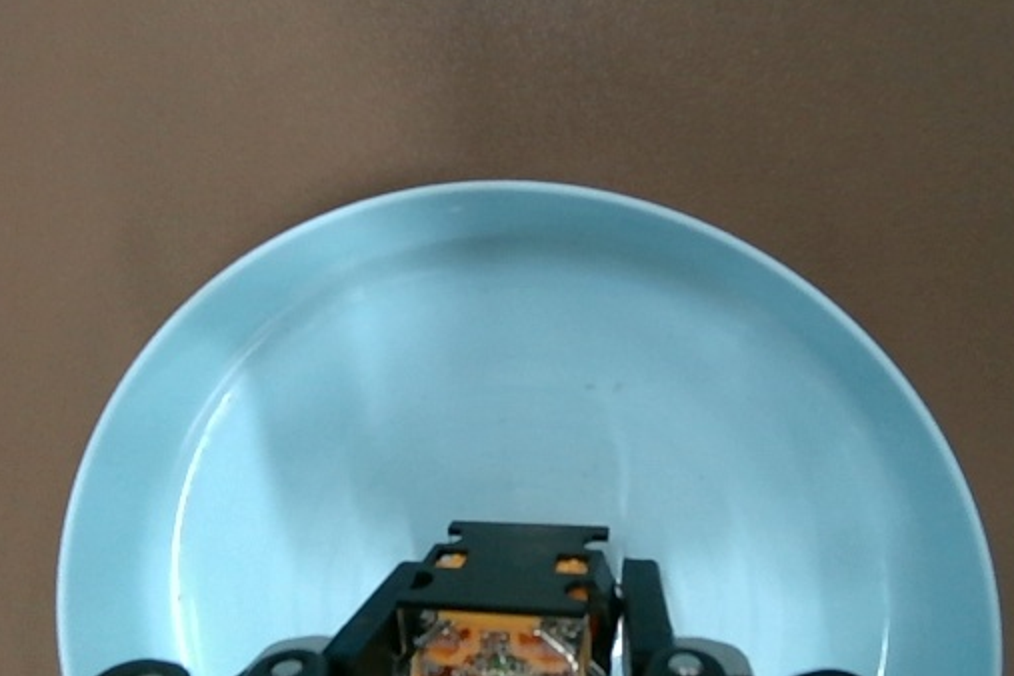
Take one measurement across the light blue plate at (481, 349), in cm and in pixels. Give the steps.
Real span ≈ 16.4 cm
Opposite edges: (102, 417), (969, 492)
Span in the image = √((969 - 102)² + (492 - 417)²) = 870 px
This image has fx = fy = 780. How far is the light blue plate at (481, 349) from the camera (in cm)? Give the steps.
Depth = focal length × real span / span in the image = 780 × 16.4 / 870 = 14.7 cm
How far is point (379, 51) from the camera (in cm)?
15.9
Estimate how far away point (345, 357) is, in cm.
15.9
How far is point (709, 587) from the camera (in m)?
0.160
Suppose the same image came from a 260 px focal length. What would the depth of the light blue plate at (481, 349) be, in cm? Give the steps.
Depth = focal length × real span / span in the image = 260 × 16.4 / 870 = 4.9 cm
